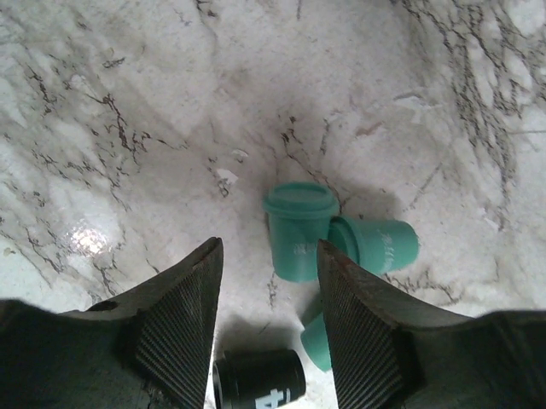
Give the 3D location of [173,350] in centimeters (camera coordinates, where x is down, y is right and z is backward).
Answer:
(3.5, -2.4, -7.9)

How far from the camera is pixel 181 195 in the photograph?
0.171 m

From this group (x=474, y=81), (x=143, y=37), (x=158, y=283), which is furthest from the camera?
(x=474, y=81)

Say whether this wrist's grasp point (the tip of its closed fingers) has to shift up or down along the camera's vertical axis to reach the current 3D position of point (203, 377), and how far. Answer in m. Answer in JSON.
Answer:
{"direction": "down", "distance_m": 0.040}

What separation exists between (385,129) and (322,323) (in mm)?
109

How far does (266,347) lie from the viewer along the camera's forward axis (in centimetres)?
18.7

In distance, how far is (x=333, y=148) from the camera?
178 mm

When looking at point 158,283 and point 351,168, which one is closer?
point 158,283

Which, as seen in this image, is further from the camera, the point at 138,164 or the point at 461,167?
the point at 461,167

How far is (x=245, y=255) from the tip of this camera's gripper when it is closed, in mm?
32

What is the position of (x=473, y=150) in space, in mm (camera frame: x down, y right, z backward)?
(-32, 115, -189)

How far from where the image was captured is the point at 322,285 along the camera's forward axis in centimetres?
13.0

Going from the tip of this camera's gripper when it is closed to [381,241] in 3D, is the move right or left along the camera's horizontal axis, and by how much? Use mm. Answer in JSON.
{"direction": "right", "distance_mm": 58}

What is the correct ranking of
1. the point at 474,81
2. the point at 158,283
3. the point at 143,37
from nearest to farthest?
the point at 158,283 → the point at 143,37 → the point at 474,81

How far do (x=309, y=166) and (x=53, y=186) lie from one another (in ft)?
0.422

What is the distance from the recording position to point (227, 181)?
0.173 m

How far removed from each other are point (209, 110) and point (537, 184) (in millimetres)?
195

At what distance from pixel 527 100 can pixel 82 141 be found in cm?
24.3

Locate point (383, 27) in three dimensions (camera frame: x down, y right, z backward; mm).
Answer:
(-94, 58, -174)

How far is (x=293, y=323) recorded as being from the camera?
18.7 centimetres

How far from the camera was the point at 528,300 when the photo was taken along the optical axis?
0.206 meters

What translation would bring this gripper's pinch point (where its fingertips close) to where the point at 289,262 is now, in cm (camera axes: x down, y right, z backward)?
(0.9, 1.4, -1.3)

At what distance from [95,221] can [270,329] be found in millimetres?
109

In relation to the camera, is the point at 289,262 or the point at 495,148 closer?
the point at 289,262

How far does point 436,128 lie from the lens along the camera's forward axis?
7.26 inches

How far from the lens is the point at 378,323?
0.205ft

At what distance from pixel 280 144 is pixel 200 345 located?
0.348 ft
